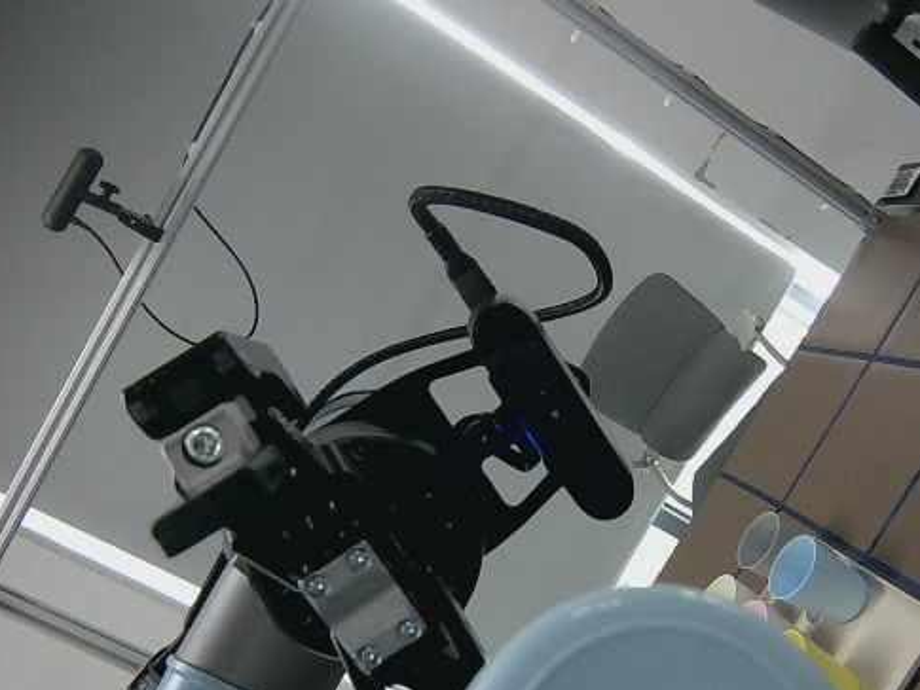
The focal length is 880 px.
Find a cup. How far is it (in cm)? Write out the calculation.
Position in the image: (814, 579)
Endpoints: (777, 559), (863, 602)
Apparent span = sqrt((863 - 777)^2 + (602 - 559)^2) = 96 px
True span ≈ 10.1 cm
Distance = focal length * true span / apparent span = 880 * 10.1 / 96 = 92.6 cm
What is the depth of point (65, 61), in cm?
214.8
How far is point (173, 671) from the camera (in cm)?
40.7
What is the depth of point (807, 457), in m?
1.231
